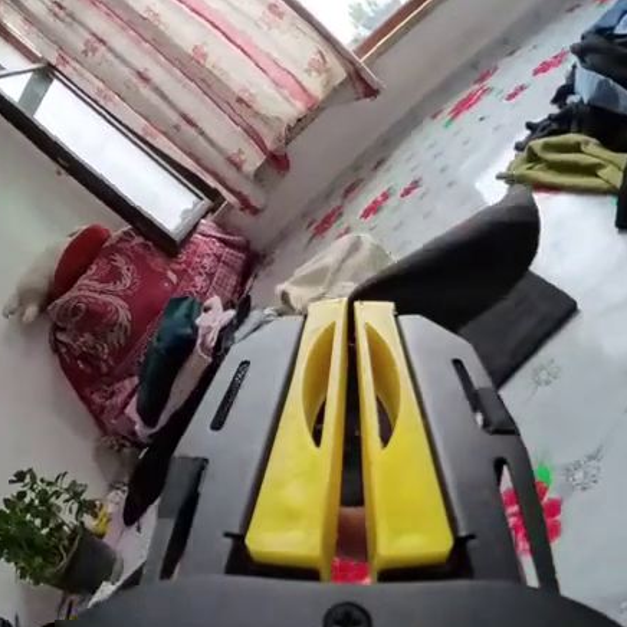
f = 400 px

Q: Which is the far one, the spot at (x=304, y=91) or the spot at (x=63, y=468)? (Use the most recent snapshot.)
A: spot at (x=304, y=91)
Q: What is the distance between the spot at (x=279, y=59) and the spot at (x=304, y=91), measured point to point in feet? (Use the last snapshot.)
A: 0.6
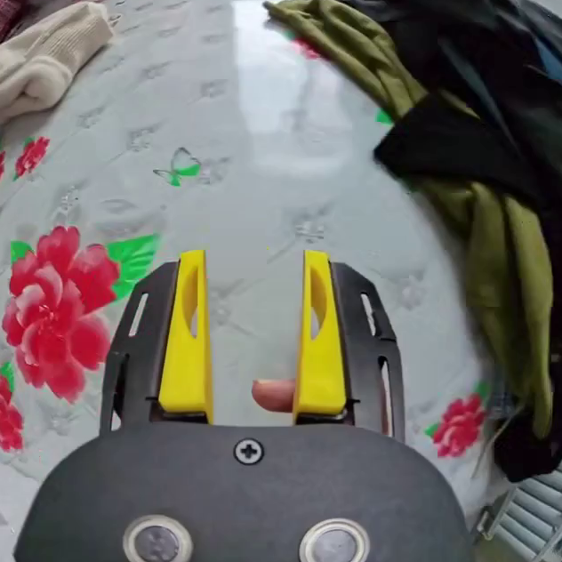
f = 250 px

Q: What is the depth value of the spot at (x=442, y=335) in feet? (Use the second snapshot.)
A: 0.7
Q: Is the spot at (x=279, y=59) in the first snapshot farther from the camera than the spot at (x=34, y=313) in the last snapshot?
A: yes
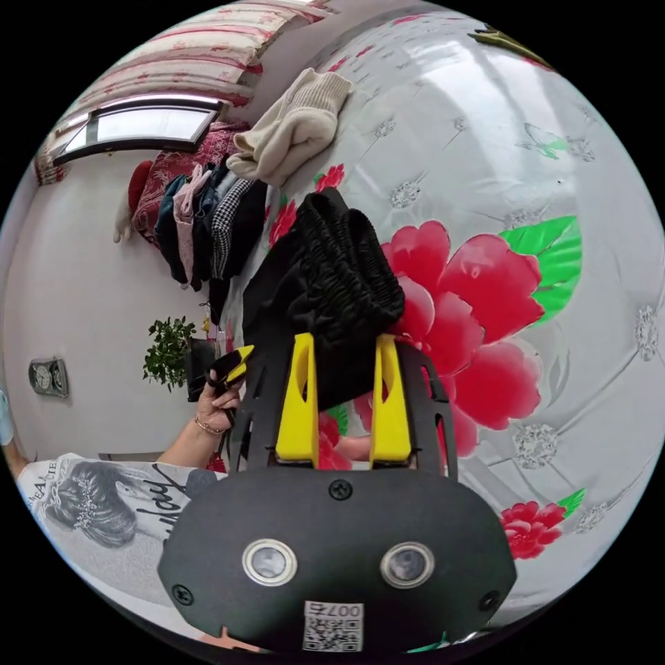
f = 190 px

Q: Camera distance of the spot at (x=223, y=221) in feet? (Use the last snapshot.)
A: 1.2
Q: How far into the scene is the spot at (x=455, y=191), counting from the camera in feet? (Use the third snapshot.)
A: 0.3
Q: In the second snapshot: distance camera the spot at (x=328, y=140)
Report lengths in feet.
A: 0.8
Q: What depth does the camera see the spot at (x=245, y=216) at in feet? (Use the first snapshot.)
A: 6.5
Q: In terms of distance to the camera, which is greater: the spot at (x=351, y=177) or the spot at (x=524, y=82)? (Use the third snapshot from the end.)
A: spot at (x=351, y=177)
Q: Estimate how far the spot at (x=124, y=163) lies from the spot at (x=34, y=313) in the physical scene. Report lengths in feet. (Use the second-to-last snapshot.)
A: 0.7
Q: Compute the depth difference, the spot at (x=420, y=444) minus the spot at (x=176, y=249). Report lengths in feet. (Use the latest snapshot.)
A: -1.0
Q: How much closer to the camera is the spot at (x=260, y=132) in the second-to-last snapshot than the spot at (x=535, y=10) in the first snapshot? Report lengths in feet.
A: 3.3
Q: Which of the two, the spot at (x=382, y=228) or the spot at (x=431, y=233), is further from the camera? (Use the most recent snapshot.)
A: spot at (x=382, y=228)
